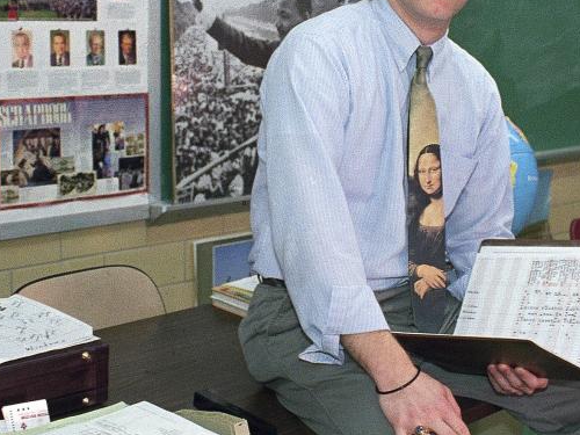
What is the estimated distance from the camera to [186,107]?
2.93 meters

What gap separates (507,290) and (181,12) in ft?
5.02

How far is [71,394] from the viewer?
5.08 feet

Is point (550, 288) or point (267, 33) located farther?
point (267, 33)

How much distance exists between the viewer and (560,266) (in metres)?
1.70

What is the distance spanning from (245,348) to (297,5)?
5.72 ft

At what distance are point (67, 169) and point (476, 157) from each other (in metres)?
1.24

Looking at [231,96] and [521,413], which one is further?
[231,96]

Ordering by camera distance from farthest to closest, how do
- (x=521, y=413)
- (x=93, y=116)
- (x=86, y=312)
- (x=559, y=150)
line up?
(x=559, y=150)
(x=93, y=116)
(x=86, y=312)
(x=521, y=413)

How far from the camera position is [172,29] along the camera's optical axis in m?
2.83

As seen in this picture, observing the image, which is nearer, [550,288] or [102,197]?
[550,288]

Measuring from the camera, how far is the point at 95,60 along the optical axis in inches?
105

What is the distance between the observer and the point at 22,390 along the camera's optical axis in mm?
1481

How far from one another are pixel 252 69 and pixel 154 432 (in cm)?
185

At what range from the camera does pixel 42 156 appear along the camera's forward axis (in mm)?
2596

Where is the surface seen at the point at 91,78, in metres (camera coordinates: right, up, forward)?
(-0.57, 0.40, 2.66)

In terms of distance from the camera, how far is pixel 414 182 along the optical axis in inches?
69.3

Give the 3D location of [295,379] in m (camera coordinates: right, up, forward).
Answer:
(0.01, -0.27, 1.61)

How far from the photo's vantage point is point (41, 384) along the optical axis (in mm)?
1502

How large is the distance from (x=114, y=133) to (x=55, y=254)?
0.39m

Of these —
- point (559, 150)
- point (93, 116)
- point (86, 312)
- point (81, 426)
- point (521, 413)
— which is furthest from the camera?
point (559, 150)

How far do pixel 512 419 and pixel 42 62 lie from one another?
151 cm

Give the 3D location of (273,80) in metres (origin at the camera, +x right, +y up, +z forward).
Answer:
(-0.03, 0.25, 1.69)
